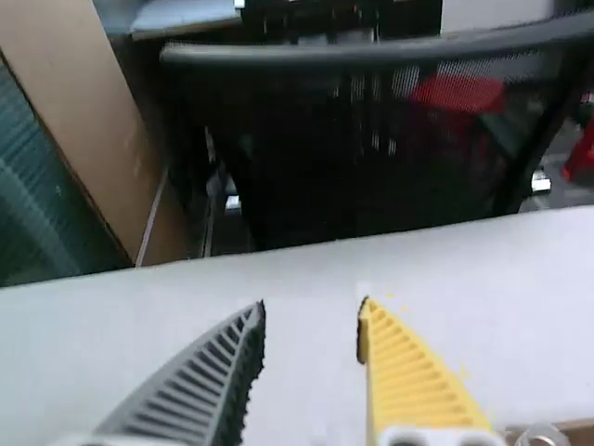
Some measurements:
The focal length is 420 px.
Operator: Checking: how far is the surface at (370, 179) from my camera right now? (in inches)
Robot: Approximately 24.6 inches.
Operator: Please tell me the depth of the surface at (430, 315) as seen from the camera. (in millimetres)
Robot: Approximately 369 millimetres.
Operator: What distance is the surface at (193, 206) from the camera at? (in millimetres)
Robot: Approximately 1846 millimetres.
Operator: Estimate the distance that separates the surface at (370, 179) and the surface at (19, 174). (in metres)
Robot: Approximately 0.815 metres.
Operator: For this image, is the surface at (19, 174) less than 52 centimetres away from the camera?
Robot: No.
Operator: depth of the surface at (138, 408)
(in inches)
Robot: Approximately 3.2 inches.
